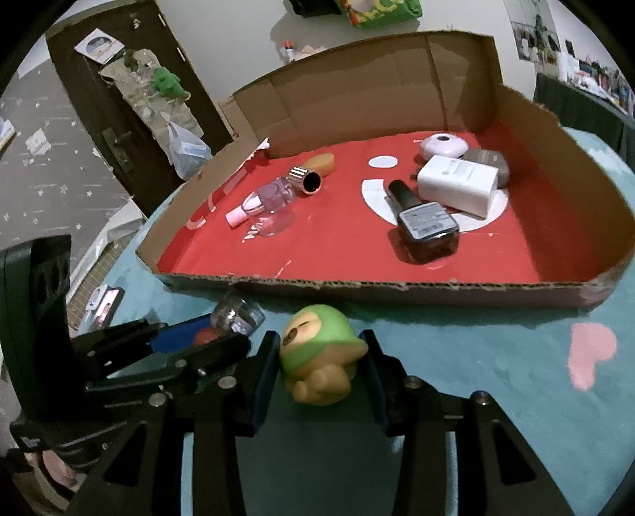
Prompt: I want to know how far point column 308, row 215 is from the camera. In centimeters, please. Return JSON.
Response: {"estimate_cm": 21.3}

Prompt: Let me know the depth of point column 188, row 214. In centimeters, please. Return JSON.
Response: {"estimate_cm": 24.1}

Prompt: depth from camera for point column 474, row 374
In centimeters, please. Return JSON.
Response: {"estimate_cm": 9.4}

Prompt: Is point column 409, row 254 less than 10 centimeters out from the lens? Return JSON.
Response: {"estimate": false}

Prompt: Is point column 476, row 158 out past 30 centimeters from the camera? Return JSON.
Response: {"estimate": false}

